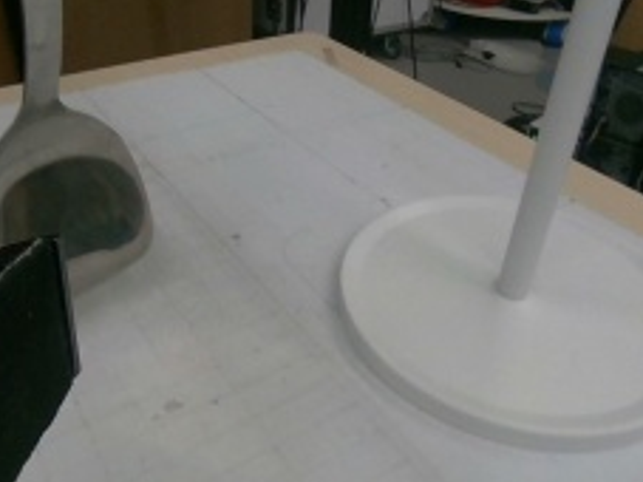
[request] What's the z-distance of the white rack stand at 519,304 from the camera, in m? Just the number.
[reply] 0.365
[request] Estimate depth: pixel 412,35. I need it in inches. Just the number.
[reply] 106.5
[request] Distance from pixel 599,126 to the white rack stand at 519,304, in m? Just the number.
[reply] 1.505
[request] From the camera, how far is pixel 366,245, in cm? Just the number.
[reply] 40.3
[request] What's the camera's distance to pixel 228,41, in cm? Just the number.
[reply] 210.3
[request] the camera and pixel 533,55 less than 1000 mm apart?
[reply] no
